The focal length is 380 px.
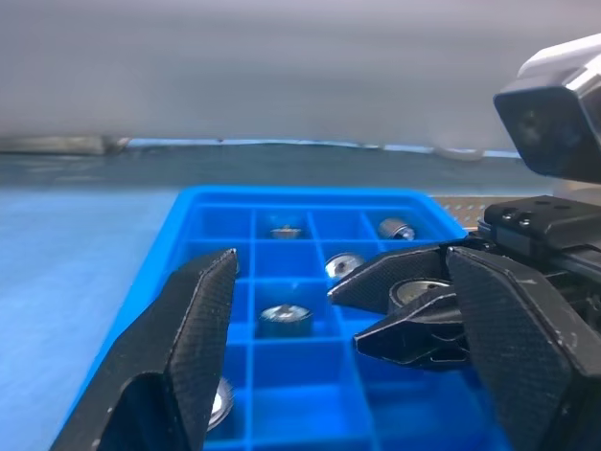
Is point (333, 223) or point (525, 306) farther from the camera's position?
point (333, 223)

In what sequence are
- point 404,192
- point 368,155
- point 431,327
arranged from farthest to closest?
1. point 368,155
2. point 404,192
3. point 431,327

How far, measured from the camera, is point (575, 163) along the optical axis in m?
0.13

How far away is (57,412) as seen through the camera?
19.3cm

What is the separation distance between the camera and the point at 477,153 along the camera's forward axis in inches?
27.06

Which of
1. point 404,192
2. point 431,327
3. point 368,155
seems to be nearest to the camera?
point 431,327

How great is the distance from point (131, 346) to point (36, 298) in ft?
0.89

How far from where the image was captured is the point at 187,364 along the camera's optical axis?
0.07 metres

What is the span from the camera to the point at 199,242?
0.30m

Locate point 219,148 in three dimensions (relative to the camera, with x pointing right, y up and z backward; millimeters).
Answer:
(-141, 134, -666)

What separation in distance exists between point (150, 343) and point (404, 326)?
9.5 cm

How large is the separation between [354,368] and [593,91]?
0.508 feet

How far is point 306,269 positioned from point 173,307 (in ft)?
0.79

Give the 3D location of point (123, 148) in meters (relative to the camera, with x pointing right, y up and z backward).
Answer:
(-0.293, 0.127, -0.623)

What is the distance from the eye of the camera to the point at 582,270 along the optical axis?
0.13 meters

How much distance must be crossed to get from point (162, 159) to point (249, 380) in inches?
19.32

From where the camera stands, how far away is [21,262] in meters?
0.32

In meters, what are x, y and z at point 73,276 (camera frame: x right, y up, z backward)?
(-0.183, -0.041, -0.303)

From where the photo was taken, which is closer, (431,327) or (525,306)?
(525,306)

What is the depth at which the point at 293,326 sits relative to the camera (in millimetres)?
236

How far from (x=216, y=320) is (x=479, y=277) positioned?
0.203 ft

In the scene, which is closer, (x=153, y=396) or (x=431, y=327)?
(x=153, y=396)

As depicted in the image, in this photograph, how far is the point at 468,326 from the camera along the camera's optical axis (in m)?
0.09
